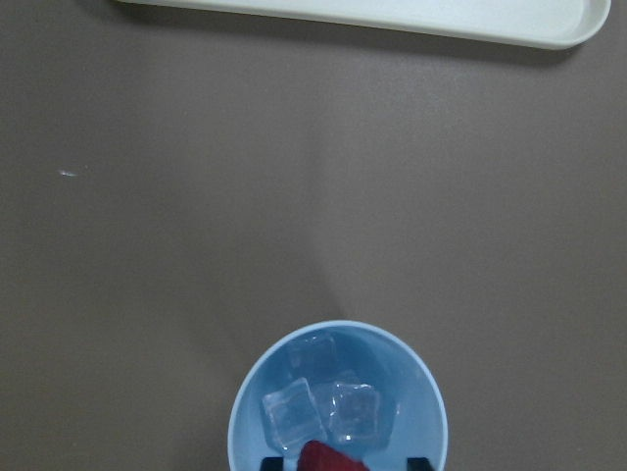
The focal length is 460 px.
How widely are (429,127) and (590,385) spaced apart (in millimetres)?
169

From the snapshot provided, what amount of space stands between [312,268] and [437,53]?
0.473 ft

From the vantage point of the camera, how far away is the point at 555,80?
26.9 cm

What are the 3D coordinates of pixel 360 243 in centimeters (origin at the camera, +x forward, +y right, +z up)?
(24.8, 2.5, -0.3)

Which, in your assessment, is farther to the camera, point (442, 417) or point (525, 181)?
point (525, 181)

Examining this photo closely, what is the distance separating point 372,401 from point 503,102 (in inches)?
7.19

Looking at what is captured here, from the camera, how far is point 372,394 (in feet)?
0.71

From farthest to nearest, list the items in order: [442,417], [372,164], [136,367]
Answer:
[372,164], [136,367], [442,417]

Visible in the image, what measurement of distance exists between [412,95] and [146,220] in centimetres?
16.2

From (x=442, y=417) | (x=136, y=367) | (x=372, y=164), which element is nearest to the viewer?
(x=442, y=417)

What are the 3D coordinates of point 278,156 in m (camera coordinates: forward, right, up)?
(0.249, -0.019, 0.045)

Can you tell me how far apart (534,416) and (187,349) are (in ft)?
0.62

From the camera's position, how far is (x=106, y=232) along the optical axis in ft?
0.78

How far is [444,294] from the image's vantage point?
24.9cm

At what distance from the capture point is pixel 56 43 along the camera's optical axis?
9.64 inches

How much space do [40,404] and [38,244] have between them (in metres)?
0.08

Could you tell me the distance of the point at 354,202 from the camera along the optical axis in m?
0.25

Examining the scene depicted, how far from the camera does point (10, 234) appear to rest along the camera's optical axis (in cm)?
23.3

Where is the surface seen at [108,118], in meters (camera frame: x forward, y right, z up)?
(0.243, -0.110, 0.064)

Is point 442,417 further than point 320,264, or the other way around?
point 320,264

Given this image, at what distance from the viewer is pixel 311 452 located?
0.590ft

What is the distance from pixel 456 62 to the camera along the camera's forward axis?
26.4 cm
